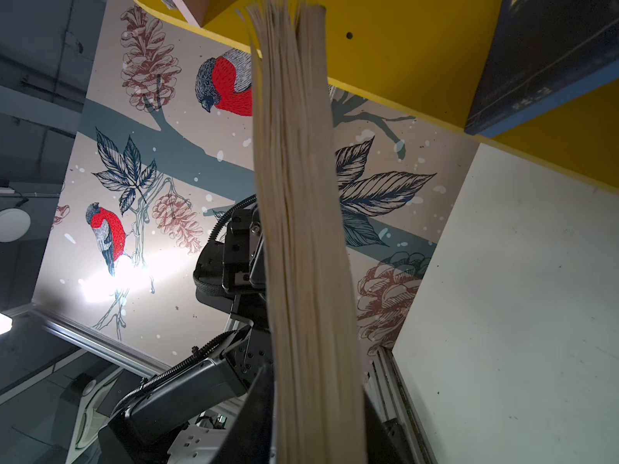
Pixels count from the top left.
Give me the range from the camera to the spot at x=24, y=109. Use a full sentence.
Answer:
The depth at the spot at x=24, y=109 is 166.9 cm.
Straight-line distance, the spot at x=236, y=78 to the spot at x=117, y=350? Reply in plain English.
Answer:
Straight-line distance, the spot at x=236, y=78 to the spot at x=117, y=350: 74.1 cm.
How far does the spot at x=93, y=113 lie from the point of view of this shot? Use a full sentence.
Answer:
In camera coordinates, the spot at x=93, y=113 has a depth of 67.4 cm.
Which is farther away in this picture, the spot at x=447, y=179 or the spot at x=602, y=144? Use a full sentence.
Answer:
Comparing how far the spot at x=447, y=179 and the spot at x=602, y=144 are from the camera, the farther is the spot at x=447, y=179.
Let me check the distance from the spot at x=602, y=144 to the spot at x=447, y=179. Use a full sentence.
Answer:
The spot at x=602, y=144 and the spot at x=447, y=179 are 40.3 cm apart.
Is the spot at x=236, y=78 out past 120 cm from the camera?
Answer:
No.
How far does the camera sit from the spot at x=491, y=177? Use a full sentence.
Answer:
The spot at x=491, y=177 lies at roughly 44.6 cm from the camera.
